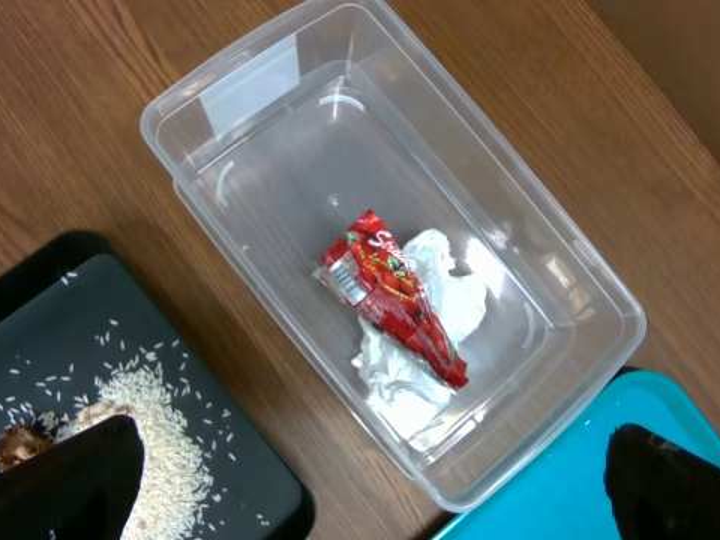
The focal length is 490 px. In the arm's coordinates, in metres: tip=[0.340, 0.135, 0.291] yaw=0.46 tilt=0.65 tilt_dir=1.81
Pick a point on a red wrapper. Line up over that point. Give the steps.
Red wrapper: pixel (366, 275)
Going straight down, the gripper lands at: (309, 379)
Error right in the image ~ 0.033 m
Error up in the image ~ 0.074 m
Image right, in the arm's axes = (cos(yaw), sin(yaw)) = (cos(0.46), sin(0.46)) = (0.896, 0.444)
Image up, in the arm's axes = (-sin(yaw), cos(yaw)) = (-0.444, 0.896)
Move = error right * image right + error up * image up = 0.033 * (0.896, 0.444) + 0.074 * (-0.444, 0.896) = (-0.003, 0.081) m
New position = tip + move = (0.340, 0.135) + (-0.003, 0.081) = (0.337, 0.216) m
Distance to move = sqrt((-0.003)**2 + 0.081**2) = 0.081 m
Lined up before moving (within 0.02 m)? 0.081 >= 0.02, so no
